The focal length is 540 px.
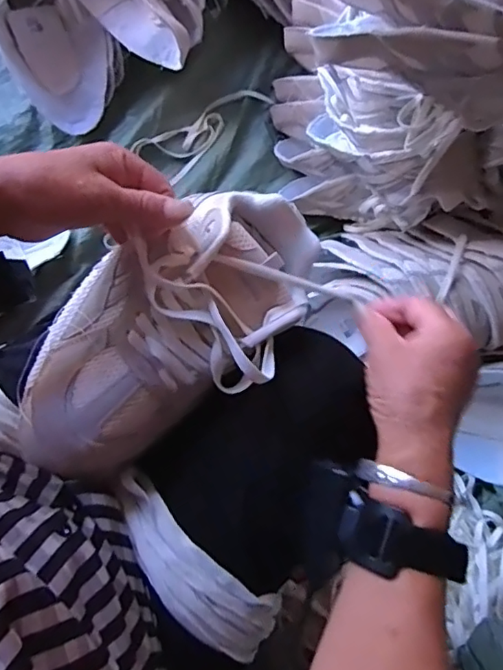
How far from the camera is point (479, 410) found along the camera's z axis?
2.602ft

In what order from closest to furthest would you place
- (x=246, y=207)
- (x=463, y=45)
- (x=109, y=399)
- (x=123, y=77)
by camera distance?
1. (x=109, y=399)
2. (x=246, y=207)
3. (x=463, y=45)
4. (x=123, y=77)

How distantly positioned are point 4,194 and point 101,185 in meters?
0.054

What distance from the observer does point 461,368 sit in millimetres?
336

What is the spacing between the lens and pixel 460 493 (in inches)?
29.77

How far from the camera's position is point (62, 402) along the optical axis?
363 millimetres

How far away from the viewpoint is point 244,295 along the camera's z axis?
1.235 feet

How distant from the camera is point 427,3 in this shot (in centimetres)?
45.2

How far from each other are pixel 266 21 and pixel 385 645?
899 millimetres

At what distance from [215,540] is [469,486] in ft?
1.606

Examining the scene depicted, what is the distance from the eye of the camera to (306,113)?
2.621ft

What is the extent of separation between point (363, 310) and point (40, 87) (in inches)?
27.41

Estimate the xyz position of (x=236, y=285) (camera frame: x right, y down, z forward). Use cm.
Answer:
(-1.1, -3.5, 37.2)

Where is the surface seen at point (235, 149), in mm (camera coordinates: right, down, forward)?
(-27, -306, 867)

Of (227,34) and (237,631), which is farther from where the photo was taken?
(227,34)

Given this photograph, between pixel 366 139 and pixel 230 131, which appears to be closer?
pixel 366 139

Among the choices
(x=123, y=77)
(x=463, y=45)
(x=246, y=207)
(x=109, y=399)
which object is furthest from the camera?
(x=123, y=77)

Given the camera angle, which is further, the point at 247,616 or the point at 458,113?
the point at 458,113

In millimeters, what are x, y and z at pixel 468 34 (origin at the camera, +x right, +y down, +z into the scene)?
(190, -263, 461)

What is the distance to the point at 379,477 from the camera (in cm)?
31.9

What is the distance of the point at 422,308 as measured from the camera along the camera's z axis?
370 mm

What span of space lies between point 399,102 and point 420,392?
0.418 metres

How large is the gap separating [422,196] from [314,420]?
358 mm
